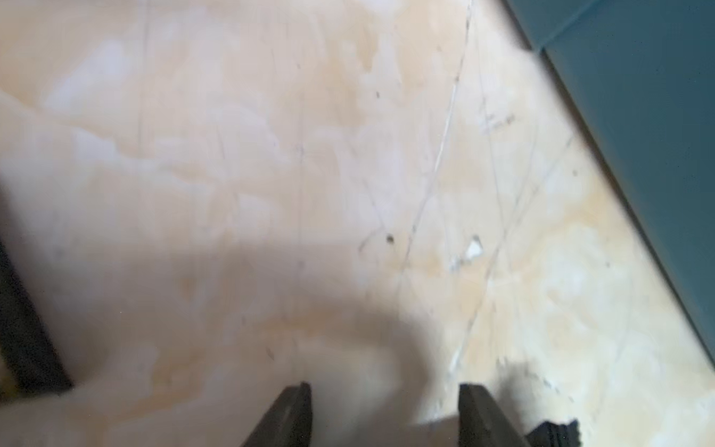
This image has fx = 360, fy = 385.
The surface at 507,7 is how far from the camera?
131 millimeters

How far from the camera would you say the black cookie at 555,445 is?
99 millimeters

what is distance of the surface at 443,229 to the camera
117 millimeters

Which is further off, the surface at 630,81 or the surface at 656,337?
the surface at 656,337

From the camera, how far is the surface at 396,151?
116 millimeters

